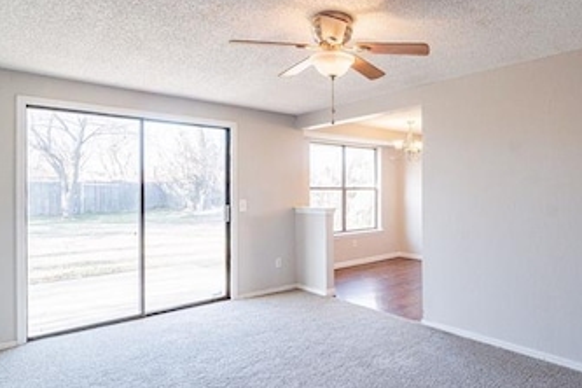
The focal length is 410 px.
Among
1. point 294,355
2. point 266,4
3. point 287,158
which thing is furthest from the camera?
point 287,158

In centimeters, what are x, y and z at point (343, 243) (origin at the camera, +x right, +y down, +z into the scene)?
(101, 87, 718)

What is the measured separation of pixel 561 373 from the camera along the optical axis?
2.63 m

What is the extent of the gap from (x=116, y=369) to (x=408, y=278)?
396 cm

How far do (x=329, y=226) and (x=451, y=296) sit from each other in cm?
201

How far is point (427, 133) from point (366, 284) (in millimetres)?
2712

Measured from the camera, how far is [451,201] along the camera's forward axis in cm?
362

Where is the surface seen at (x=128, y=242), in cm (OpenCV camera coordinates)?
(-160, 50, 480)

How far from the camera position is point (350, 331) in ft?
12.6

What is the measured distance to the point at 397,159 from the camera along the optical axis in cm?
794

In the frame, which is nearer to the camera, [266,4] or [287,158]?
[266,4]

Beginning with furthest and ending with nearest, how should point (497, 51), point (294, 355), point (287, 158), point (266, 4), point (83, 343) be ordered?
point (287, 158) → point (83, 343) → point (294, 355) → point (497, 51) → point (266, 4)

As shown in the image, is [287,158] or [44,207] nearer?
[44,207]

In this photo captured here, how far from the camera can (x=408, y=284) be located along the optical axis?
5.64 meters

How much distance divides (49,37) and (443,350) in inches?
145

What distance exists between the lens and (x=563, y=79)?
275 centimetres

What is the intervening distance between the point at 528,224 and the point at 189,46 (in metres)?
2.92

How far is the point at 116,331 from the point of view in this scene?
4.36 m

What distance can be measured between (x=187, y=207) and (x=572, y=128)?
410 cm

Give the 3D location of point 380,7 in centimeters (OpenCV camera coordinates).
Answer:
(53, -106, 229)

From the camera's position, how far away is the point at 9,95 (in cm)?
414

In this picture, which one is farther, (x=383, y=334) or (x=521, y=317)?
(x=383, y=334)

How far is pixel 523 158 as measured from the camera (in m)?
3.02
